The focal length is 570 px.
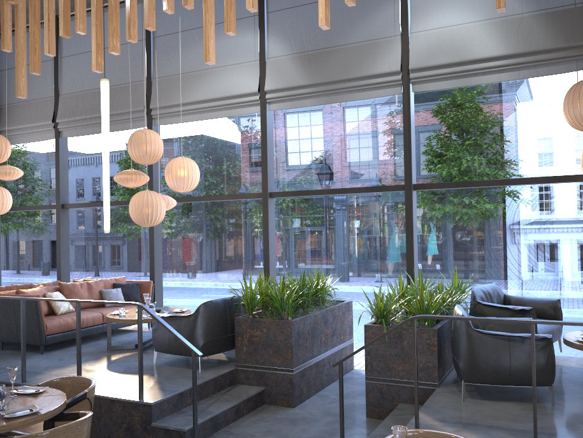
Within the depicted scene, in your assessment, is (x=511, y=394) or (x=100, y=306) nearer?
(x=511, y=394)

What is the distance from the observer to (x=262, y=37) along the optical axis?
8122mm

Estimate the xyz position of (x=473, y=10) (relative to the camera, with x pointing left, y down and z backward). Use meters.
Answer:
(-2.20, -2.51, -6.86)

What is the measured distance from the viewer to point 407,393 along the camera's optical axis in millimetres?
5293

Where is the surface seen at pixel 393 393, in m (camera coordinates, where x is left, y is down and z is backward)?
(-0.97, 1.65, -5.35)

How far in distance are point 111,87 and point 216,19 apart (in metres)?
2.22

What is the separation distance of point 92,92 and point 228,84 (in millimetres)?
2738

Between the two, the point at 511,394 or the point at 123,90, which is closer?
the point at 511,394

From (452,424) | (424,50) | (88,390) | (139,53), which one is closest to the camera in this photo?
(452,424)

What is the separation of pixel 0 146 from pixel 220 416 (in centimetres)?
624

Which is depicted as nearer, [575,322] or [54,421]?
[575,322]

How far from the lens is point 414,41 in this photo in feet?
23.5

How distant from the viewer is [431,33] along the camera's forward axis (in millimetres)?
7074

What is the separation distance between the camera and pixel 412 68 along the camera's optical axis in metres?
7.11

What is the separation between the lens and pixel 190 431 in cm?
480

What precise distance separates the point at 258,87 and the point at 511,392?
521 cm

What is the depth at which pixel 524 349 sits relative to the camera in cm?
459

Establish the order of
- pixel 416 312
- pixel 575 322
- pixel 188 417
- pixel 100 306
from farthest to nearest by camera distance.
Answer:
1. pixel 100 306
2. pixel 416 312
3. pixel 188 417
4. pixel 575 322

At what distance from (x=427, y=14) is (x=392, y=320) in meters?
3.90

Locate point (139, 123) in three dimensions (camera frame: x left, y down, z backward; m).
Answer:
(2.46, -1.54, -9.13)

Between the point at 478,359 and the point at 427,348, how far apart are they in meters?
0.61

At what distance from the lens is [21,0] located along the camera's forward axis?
6360mm

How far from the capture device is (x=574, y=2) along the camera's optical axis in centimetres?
638
